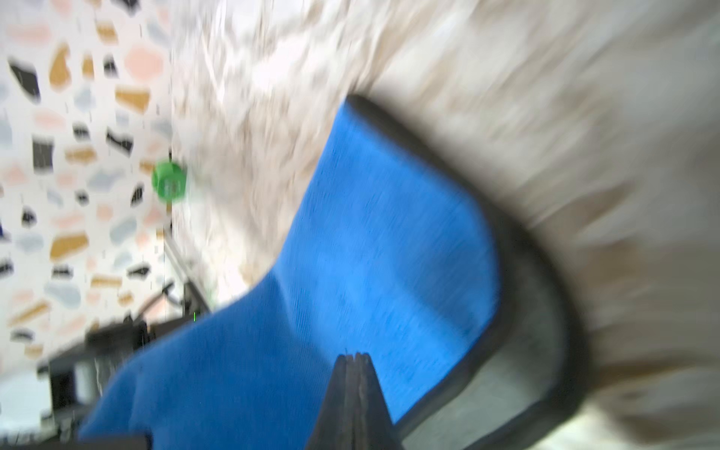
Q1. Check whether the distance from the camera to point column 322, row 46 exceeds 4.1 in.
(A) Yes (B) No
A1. (A) Yes

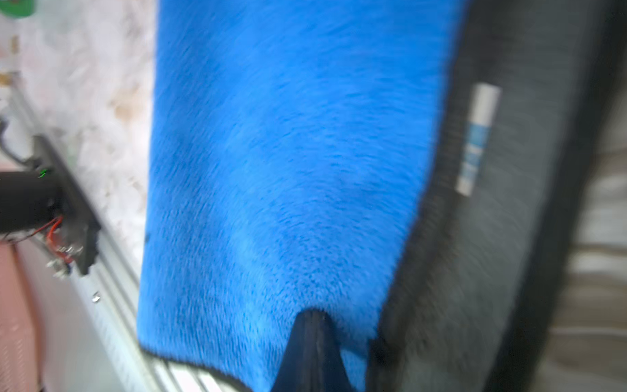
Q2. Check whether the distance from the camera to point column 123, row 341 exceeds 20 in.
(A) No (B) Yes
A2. (A) No

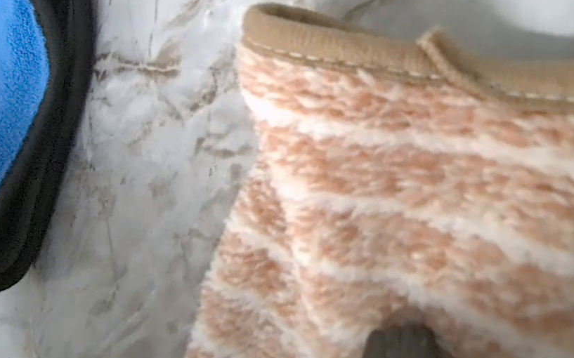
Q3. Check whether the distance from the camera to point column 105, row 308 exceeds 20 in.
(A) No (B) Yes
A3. (A) No

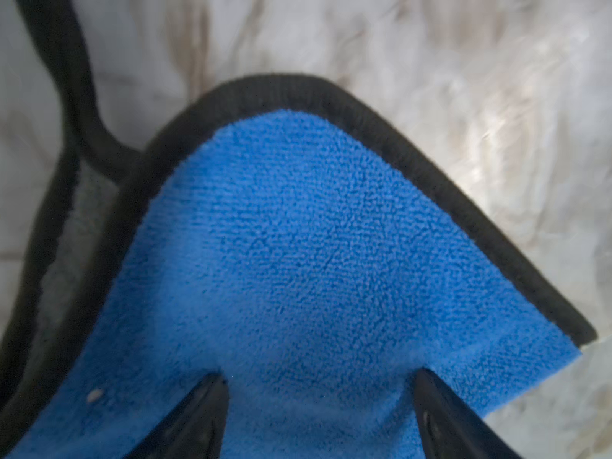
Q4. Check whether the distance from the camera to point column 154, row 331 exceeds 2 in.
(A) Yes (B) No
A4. (A) Yes

